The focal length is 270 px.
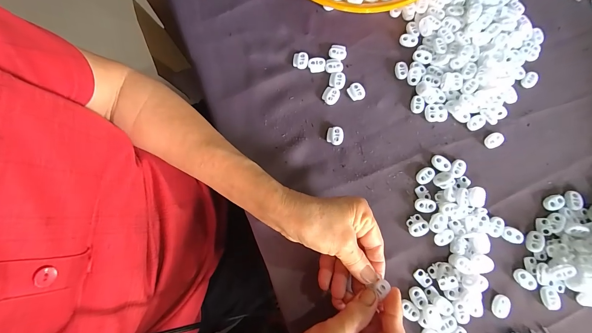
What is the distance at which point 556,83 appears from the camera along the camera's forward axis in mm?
335

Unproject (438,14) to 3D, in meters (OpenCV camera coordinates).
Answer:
(0.183, -0.196, 0.344)

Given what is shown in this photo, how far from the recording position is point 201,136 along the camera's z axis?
0.25 m

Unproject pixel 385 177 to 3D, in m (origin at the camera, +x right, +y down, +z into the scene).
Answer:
(0.103, 0.012, 0.309)

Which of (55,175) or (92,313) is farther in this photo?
(92,313)

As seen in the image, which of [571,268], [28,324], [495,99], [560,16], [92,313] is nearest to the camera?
[28,324]

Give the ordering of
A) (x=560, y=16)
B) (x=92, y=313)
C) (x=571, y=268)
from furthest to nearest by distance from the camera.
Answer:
(x=560, y=16) → (x=571, y=268) → (x=92, y=313)

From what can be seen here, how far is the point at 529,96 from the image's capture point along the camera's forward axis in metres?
0.33

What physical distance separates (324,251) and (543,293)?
243 millimetres

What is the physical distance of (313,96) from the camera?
0.33 meters

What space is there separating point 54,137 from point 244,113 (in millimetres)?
181

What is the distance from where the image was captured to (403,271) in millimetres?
288

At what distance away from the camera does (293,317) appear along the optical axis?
27.8 cm

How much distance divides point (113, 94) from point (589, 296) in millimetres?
511

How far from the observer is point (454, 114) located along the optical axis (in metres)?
0.32

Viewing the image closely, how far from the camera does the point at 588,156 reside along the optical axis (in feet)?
1.03

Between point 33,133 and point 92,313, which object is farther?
point 92,313

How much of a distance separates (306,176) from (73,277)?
8.67 inches

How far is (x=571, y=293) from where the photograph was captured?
0.28 m

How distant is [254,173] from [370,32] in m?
0.25

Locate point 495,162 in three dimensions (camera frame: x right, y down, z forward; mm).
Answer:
(233, -5, 313)

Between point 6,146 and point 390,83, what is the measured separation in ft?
1.16

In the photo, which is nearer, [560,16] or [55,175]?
[55,175]
